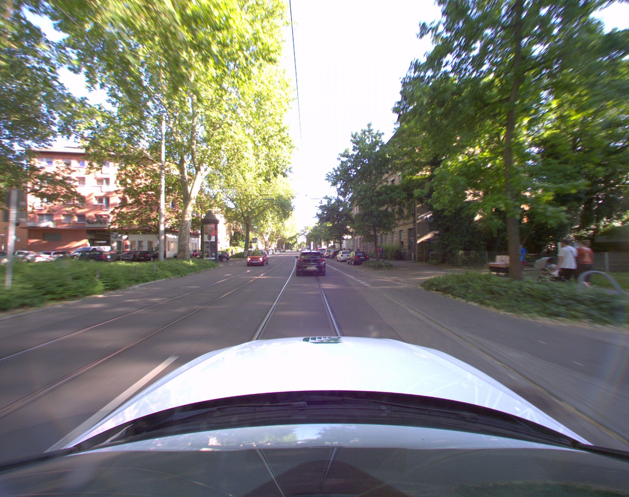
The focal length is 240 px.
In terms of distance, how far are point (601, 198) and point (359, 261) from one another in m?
20.3

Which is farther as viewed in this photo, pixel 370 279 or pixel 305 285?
pixel 370 279

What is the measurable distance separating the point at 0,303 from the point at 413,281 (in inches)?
485

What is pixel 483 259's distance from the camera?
1803 cm

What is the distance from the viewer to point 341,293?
8.02 m

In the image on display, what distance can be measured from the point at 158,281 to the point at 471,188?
15.6m

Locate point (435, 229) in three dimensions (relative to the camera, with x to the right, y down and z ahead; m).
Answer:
(9.86, -1.43, 19.87)

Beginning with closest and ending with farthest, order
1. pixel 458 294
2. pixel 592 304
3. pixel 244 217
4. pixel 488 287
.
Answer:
1. pixel 592 304
2. pixel 488 287
3. pixel 458 294
4. pixel 244 217

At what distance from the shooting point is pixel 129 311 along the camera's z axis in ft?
19.5

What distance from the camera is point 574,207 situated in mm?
17573

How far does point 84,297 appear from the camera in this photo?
8.17m

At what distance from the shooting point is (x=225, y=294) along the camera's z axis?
8.22 m

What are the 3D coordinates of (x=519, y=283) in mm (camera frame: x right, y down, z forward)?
(5748, 1029, 6748)

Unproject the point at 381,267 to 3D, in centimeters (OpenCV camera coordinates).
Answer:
(492, 154, 1839)

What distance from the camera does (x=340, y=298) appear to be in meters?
7.24

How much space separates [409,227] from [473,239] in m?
7.67

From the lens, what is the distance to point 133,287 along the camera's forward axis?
10.2 m

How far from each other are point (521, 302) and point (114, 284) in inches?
549

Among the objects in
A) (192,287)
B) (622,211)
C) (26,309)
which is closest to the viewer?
(26,309)

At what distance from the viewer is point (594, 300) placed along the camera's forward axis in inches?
208

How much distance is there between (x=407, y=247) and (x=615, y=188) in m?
16.6

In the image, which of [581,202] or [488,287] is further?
[581,202]
